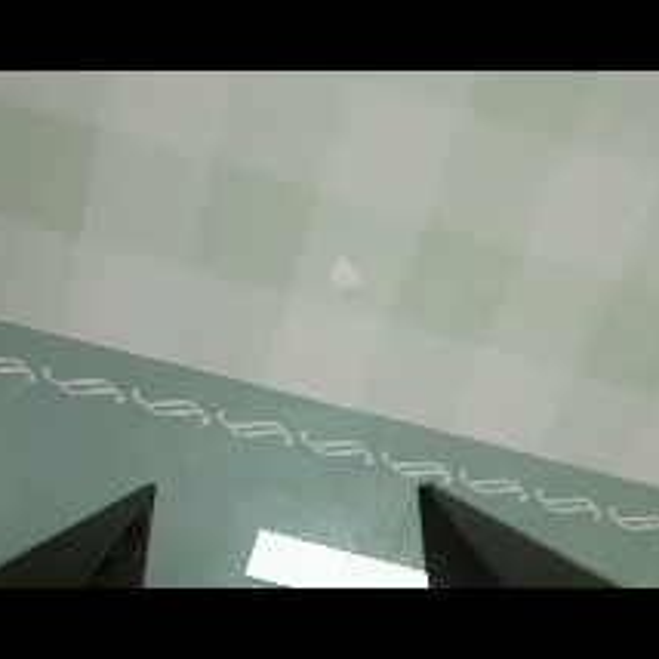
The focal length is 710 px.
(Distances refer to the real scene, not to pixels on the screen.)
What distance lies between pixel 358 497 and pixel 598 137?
0.169m

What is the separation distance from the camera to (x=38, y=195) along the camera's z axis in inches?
9.87

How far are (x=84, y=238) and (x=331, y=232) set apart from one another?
9.1 centimetres

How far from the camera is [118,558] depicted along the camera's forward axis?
15.7 centimetres

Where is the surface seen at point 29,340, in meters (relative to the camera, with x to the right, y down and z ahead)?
(-0.116, 0.004, 0.267)

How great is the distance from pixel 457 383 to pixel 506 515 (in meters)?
0.070

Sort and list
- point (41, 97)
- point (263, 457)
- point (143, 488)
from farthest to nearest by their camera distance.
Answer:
point (263, 457), point (41, 97), point (143, 488)

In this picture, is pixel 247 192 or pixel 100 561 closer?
pixel 100 561

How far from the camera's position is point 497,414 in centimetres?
30.0

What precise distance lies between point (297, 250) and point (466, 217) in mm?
65

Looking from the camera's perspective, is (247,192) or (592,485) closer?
(247,192)

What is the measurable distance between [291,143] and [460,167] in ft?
0.205

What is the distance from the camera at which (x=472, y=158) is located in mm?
264

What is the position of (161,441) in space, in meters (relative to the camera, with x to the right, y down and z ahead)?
(-0.069, 0.047, 0.287)

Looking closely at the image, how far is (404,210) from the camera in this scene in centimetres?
26.8

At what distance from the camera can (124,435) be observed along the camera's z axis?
0.284m

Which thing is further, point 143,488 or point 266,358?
point 266,358

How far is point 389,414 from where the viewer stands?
0.965 feet

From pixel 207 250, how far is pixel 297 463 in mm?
98

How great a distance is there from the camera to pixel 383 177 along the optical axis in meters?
0.263

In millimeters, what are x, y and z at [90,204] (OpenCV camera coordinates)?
(-86, -45, 254)

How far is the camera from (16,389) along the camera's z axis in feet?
0.894

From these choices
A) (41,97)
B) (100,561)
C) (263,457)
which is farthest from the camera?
(263,457)
